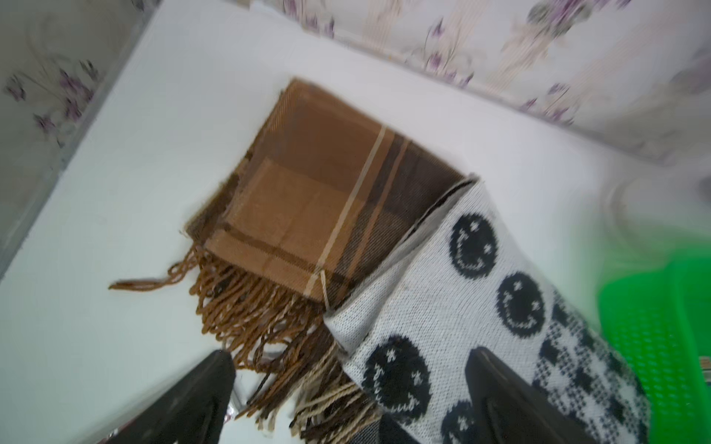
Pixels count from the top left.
Q1. Euclidean distance, fingertips → the brown plaid fringed scarf seen at (319, 199)? Answer in a sentence.
A1. Distance from the claw tips to the brown plaid fringed scarf seen at (319, 199) is estimated at 8.1 inches.

